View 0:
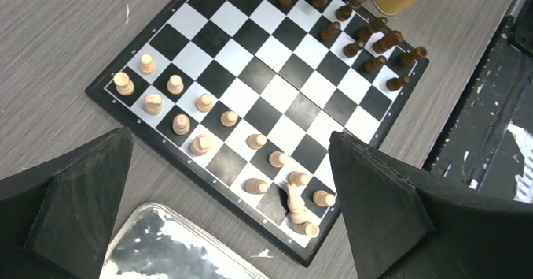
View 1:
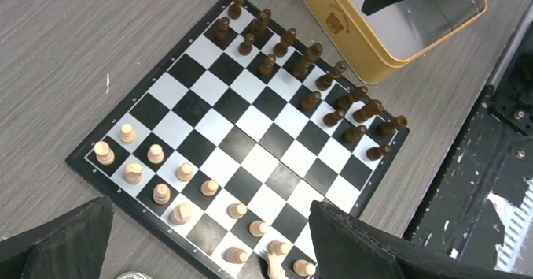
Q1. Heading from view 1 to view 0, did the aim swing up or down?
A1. down

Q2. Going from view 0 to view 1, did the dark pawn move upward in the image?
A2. no

